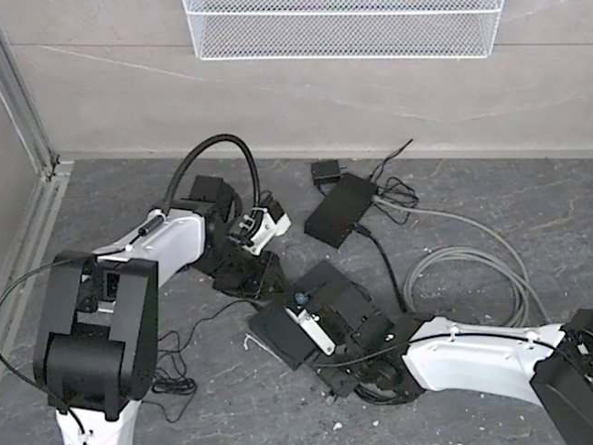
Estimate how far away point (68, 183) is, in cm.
120.8
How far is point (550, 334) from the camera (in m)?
0.58
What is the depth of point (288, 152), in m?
1.27
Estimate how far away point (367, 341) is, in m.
0.76
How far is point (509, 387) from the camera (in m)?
0.60
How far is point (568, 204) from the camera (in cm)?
116.9
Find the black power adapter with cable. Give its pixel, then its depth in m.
(325, 172), 1.218 m
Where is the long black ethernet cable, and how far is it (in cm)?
(357, 225), 111.6 cm
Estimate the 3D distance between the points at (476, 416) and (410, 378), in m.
0.27
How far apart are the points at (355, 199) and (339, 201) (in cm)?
2.9
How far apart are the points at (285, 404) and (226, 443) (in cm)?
9.5
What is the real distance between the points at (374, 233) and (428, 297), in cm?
14.7
